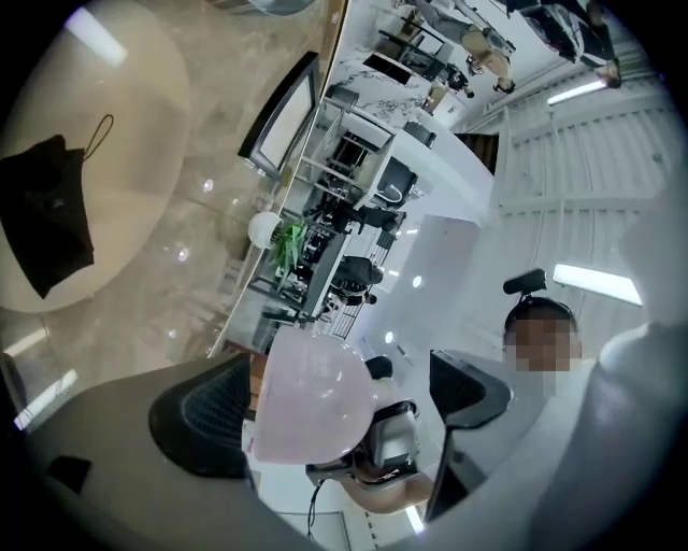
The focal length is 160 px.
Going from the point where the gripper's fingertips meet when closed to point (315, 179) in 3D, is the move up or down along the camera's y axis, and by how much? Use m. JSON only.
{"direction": "up", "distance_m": 1.042}

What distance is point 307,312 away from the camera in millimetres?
1253

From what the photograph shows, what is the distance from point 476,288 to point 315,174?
257.3cm

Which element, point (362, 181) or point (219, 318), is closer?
point (219, 318)

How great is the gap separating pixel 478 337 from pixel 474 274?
2.918 feet

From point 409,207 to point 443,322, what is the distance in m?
3.641

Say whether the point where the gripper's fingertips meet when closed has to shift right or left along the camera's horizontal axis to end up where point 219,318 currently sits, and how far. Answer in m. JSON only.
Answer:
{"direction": "left", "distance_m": 0.269}

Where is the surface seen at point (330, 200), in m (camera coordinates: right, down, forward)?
(-0.167, -0.917, 1.882)

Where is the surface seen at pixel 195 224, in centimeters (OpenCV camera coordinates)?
(-21.4, -7.4, 18.0)

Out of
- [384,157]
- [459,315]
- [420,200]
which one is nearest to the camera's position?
[384,157]

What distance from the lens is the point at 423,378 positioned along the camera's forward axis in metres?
2.155

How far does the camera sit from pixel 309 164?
1.099 meters

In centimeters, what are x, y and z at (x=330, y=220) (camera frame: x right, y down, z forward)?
(-17.1, -69.7, 197.2)

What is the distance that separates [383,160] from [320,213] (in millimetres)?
984

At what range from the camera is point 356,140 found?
5.362 feet

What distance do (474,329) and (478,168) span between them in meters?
2.624

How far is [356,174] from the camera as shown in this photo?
1.318 m

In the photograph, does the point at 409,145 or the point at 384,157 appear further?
the point at 409,145

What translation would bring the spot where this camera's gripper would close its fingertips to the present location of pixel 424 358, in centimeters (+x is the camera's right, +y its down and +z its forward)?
(124.3, 125.3, 213.9)

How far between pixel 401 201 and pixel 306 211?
1.209 m

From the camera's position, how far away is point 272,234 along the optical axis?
0.774 ft

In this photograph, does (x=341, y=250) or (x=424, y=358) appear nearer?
(x=341, y=250)

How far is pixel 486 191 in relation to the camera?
218.8 centimetres

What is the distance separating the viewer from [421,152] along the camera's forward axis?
1.491 m

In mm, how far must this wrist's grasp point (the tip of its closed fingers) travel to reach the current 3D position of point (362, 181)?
1416

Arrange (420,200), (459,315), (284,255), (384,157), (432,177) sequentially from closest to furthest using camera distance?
(284,255), (384,157), (432,177), (459,315), (420,200)

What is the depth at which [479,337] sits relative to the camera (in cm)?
175.9
